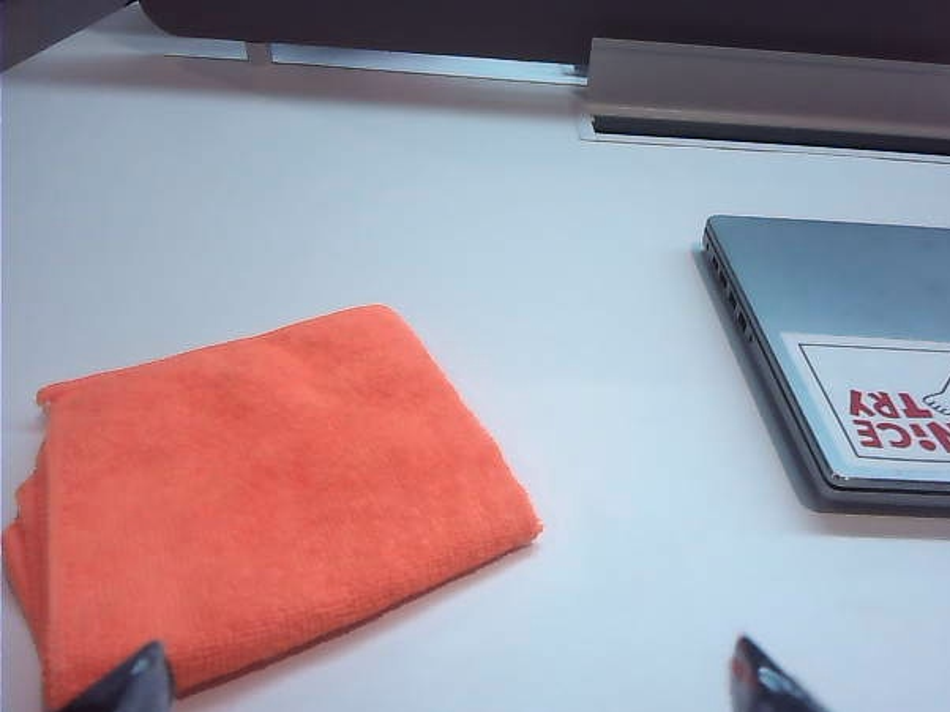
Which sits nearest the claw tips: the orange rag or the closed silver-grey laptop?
orange rag
